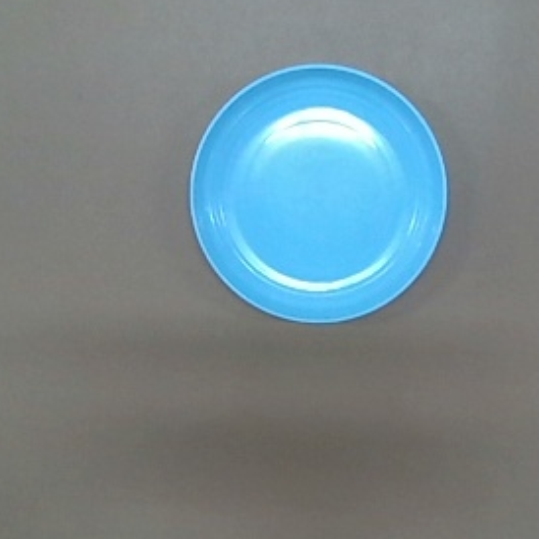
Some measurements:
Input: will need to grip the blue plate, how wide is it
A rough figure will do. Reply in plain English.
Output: The blue plate: about 196 mm.
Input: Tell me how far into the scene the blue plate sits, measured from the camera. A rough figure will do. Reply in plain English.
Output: I'd estimate 603 mm.
